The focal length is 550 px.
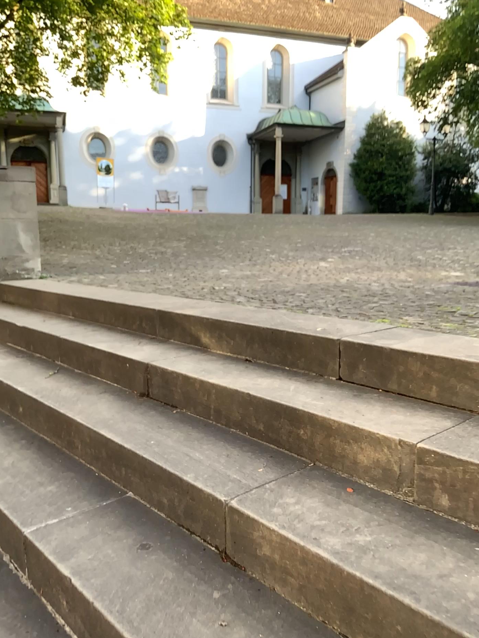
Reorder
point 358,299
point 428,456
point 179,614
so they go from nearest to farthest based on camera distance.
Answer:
1. point 179,614
2. point 428,456
3. point 358,299

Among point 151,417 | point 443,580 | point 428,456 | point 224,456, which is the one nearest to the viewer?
point 443,580

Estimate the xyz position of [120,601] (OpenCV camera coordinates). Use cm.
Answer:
(-26, 62, 124)

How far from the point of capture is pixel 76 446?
2.03 m

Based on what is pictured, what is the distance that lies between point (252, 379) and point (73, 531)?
2.45ft

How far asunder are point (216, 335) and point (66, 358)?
2.98 feet

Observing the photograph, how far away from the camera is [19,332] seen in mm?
3412

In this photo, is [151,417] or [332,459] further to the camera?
[151,417]

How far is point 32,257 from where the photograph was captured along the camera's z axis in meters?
4.65

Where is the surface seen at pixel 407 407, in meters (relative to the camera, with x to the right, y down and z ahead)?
(0.50, 0.26, 1.64)

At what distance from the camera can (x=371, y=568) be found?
1098mm

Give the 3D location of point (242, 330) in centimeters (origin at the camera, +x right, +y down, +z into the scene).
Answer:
(1, 5, 231)

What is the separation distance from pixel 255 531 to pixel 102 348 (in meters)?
1.46

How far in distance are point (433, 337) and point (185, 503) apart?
976 millimetres

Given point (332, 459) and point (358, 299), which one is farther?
point (358, 299)

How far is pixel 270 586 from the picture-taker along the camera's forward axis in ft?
4.13

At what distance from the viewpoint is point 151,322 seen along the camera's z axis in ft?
9.41

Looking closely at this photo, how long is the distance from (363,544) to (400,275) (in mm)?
3546

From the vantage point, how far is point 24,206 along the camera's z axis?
463 cm

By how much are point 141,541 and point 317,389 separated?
0.71 metres

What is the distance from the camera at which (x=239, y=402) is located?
1.83 m

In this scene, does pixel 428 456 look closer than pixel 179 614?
No

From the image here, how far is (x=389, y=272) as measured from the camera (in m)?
4.57
